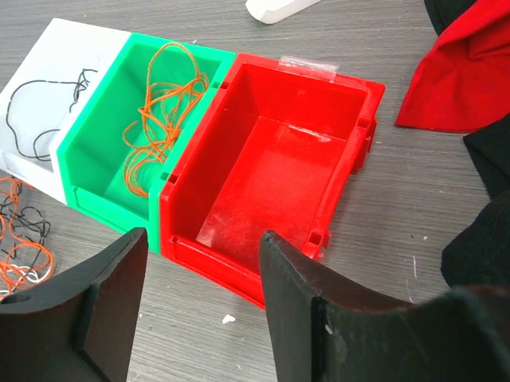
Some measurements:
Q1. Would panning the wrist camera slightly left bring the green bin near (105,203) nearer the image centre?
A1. yes

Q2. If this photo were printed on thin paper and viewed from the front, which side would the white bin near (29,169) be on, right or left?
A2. left

